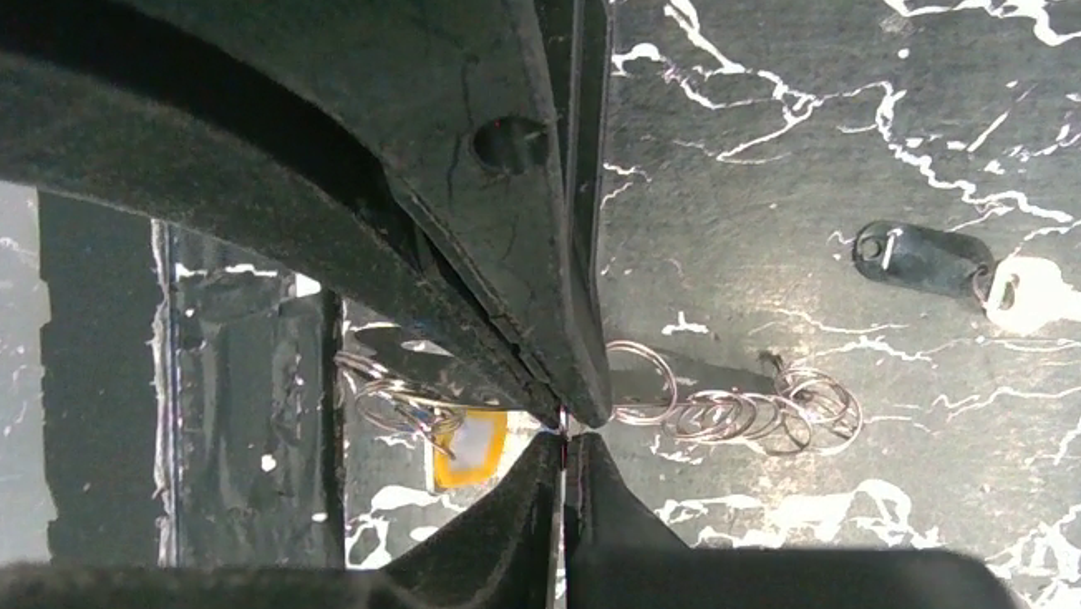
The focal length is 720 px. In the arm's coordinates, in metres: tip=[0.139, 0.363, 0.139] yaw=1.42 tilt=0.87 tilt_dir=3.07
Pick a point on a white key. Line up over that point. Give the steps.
White key: pixel (1032, 301)
Where the gripper would land: (609, 406)
Gap right in the picture ≈ 0.152 m
Gap up in the picture ≈ 0.036 m
Picture right, in the arm's axes = (cos(yaw), sin(yaw)) = (cos(1.42), sin(1.42)) = (0.150, 0.989)
Picture up, in the arm's axes = (-sin(yaw), cos(yaw)) = (-0.989, 0.150)
Move = gap right × picture right + gap up × picture up = 0.152 × (0.150, 0.989) + 0.036 × (-0.989, 0.150) = (-0.013, 0.156) m
New position = tip + move = (0.139, 0.363) + (-0.013, 0.156) = (0.126, 0.519) m
Distance to move = √((-0.013)² + 0.156²) = 0.157 m
Lined up already (within 0.02 m)? 0.157 ≥ 0.02, so no
